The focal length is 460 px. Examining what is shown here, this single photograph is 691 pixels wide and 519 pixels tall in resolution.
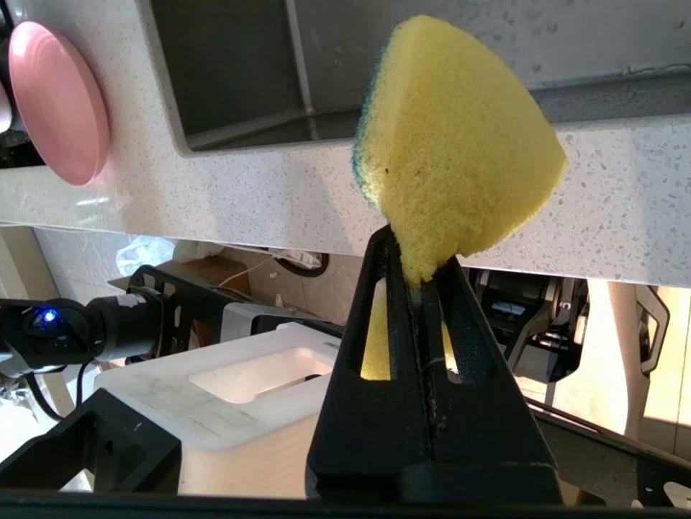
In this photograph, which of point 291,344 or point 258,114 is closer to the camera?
point 291,344

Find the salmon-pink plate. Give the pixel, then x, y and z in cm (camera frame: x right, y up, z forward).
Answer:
(56, 101), at (-38.1, 20.9, 62.6)

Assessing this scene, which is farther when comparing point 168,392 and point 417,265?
point 168,392

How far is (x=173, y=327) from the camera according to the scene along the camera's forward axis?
65.7 centimetres

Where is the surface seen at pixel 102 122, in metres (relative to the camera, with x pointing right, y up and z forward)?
(-0.296, 0.166, 0.577)

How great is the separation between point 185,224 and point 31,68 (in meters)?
0.311

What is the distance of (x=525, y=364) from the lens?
3.751ft

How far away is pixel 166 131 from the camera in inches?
20.81

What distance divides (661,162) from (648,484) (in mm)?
243

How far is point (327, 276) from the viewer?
5.598 feet

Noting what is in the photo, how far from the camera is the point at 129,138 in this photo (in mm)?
572

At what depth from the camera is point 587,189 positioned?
11.27 inches

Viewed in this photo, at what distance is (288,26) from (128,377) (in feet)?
1.642

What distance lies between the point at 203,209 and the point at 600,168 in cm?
40.6

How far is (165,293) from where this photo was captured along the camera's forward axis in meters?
0.663

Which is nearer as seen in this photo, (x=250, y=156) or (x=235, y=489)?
(x=235, y=489)

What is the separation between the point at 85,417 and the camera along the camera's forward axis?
312 millimetres

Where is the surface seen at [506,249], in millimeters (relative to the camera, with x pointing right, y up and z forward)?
(116, 7, 332)

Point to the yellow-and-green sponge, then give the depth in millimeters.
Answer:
[456,137], 109 millimeters
